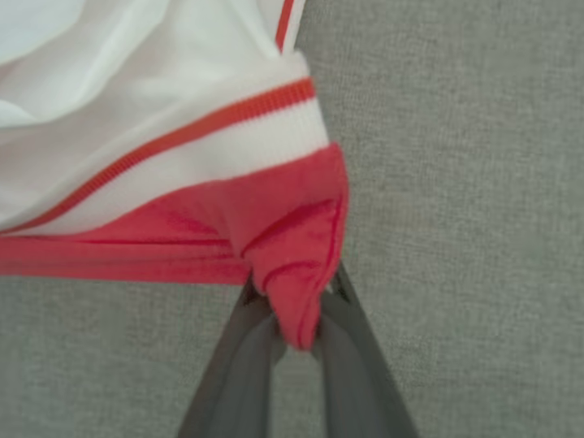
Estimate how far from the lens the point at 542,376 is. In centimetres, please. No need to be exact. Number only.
14
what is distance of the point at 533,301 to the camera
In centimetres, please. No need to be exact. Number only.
14
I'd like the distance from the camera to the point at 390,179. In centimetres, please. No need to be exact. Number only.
14
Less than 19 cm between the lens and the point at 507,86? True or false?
True
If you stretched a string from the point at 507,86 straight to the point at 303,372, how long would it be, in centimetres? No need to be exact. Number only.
13
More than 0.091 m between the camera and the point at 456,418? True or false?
True
